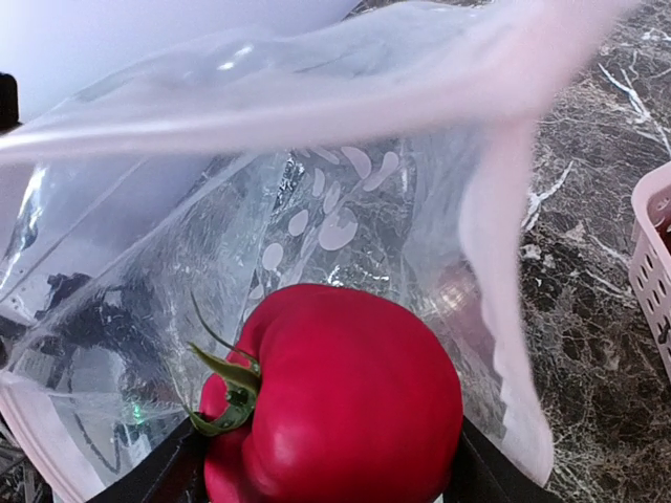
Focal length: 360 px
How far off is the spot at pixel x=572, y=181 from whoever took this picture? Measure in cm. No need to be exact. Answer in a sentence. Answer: The camera sees the spot at pixel x=572, y=181 at a depth of 22 centimetres.
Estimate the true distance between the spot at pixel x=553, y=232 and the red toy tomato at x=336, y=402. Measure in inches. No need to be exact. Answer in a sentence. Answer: The spot at pixel x=553, y=232 and the red toy tomato at x=336, y=402 sit about 9 inches from each other.
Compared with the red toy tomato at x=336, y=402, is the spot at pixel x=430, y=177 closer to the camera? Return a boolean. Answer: False
